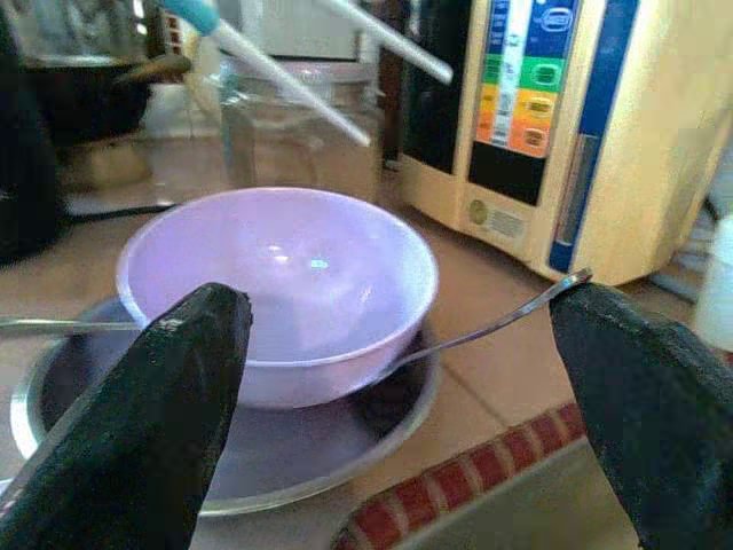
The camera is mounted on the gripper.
<question>How far is the point at (364, 257) located from the point at (242, 270)?
Options: 12.9 cm | 3.6 cm | 6.8 cm | 1.9 cm</question>
<answer>6.8 cm</answer>
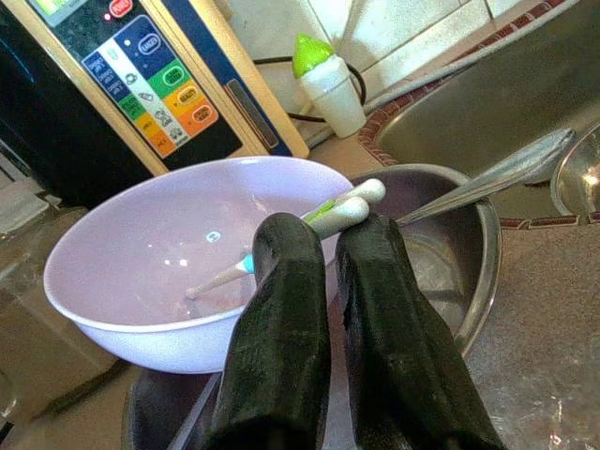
<question>How far is the point at (556, 179) located from the point at (40, 337)?
Options: 39.7 cm | 61.9 cm | 96.3 cm</question>
<answer>39.7 cm</answer>
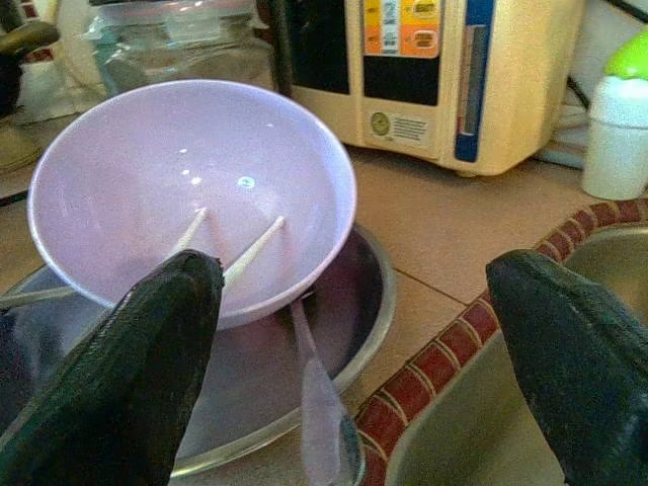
<question>How far is the point at (146, 377) located from the point at (576, 76)?
Options: 70.8 cm | 41.1 cm</question>
<answer>41.1 cm</answer>
